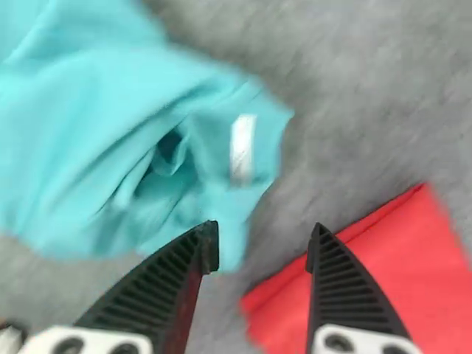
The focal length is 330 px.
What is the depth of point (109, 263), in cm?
24.4
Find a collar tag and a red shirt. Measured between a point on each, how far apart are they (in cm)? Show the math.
Collar tag: pixel (241, 146), depth ~ 21.1 cm
Red shirt: pixel (423, 274), depth ~ 24.7 cm
Offset across the image ~ 16.3 cm
Depth offset = 24.7 - 21.1 = 3.6 cm
Straight-line distance = sqrt(offset across the image**2 + depth offset**2) = sqrt(16.3**2 + 3.6**2) = 16.7 cm
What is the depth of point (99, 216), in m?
0.199
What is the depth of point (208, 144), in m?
0.202
